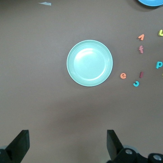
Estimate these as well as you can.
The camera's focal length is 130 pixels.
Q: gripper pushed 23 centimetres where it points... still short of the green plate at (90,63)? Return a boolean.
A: True
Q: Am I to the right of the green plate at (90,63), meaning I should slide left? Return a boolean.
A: False
